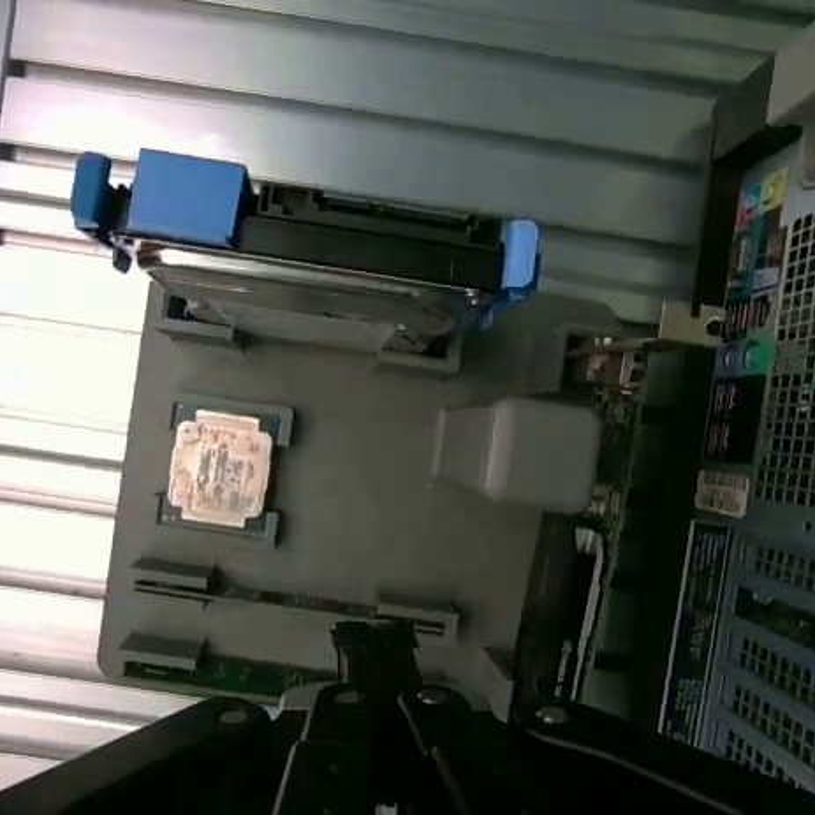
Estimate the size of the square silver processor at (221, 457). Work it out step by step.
Real size ≈ 4.9 cm
Edge pixels: (212, 524), (228, 414)
Size in the image = √((228 - 212)² + (524 - 414)²) = 111 px
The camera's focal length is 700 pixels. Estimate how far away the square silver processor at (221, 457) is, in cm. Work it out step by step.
Depth = focal length × real size / size in the image = 700 × 4.9 / 111 = 30.9 cm
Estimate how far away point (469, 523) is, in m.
0.321
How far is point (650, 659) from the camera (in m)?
0.323
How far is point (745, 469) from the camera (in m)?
0.282
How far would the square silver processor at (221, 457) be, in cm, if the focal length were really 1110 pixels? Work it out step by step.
Depth = focal length × real size / size in the image = 1110 × 4.9 / 111 = 49.0 cm
